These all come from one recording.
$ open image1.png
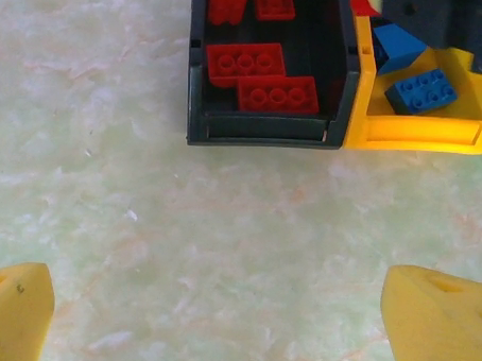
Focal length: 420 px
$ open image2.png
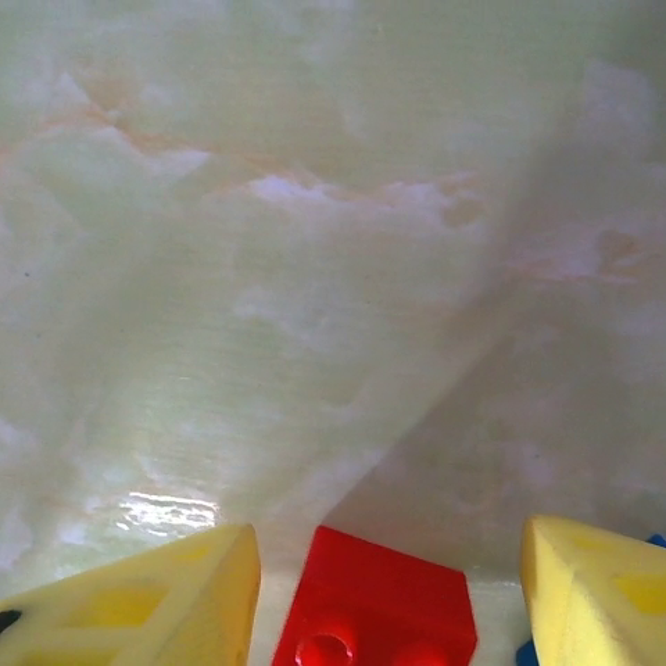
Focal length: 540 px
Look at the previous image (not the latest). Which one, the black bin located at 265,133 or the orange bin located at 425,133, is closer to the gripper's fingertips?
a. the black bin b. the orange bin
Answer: a. the black bin
